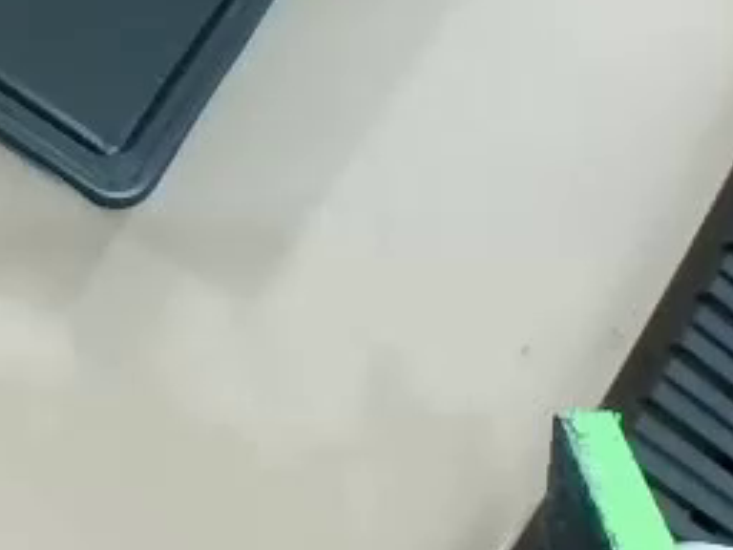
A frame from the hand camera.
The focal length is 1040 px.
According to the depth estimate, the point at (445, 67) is 26.5 cm from the camera.
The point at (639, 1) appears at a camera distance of 28.1 cm.
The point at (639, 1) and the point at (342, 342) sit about 12.9 cm from each other.
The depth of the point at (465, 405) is 26.2 cm.
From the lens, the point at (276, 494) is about 24.9 cm away.
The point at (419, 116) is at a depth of 26.3 cm.
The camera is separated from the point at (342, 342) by 25.5 cm.
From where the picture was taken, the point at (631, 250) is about 27.6 cm away.
